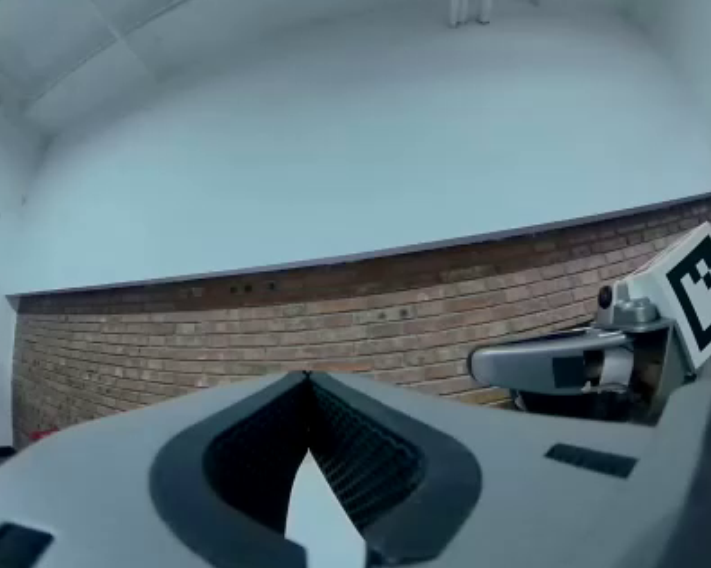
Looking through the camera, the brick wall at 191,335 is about 1184 millimetres away.
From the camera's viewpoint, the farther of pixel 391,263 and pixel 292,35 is pixel 292,35.
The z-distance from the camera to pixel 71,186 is 1347 millimetres.
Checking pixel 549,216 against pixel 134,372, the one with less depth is pixel 549,216.
